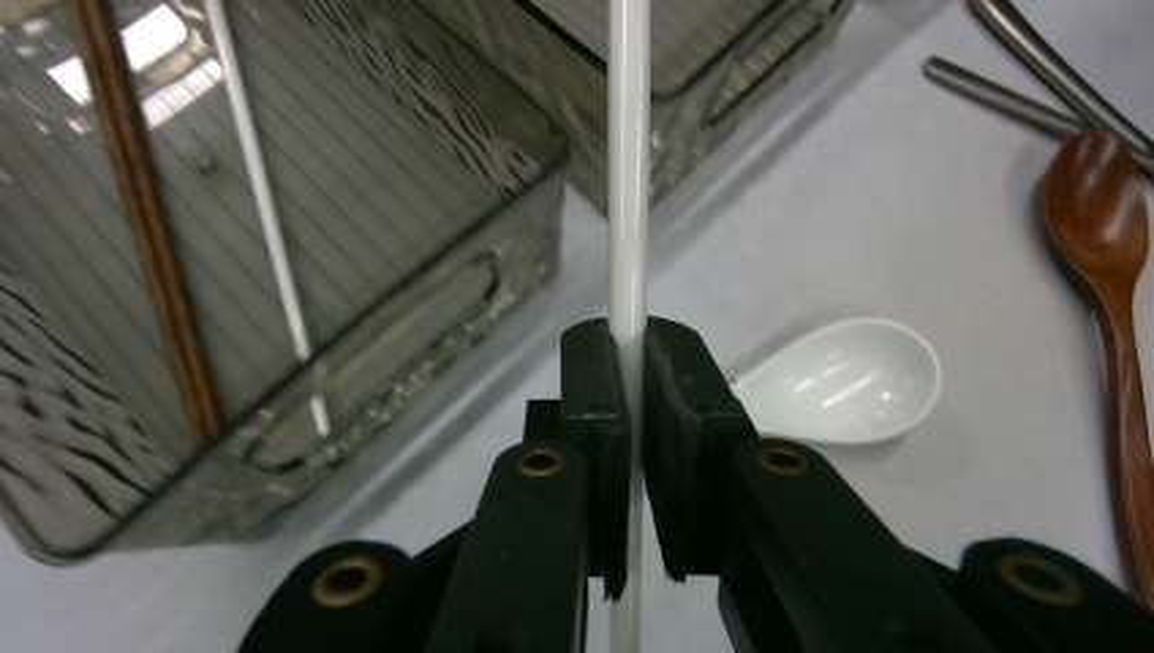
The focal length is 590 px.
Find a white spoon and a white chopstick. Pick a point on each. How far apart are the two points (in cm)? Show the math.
White spoon: pixel (847, 387), depth ≈ 20.5 cm
White chopstick: pixel (627, 259), depth ≈ 8.4 cm
Difference in the image plane ≈ 9.3 cm
Depth difference = 20.5 − 8.4 = 12.1 cm
Distance = √(difference in the image plane² + depth difference²) = √(9.3² + 12.1²) = 15.3 cm
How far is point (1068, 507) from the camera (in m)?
0.209
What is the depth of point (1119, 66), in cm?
27.4
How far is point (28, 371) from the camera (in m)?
0.168
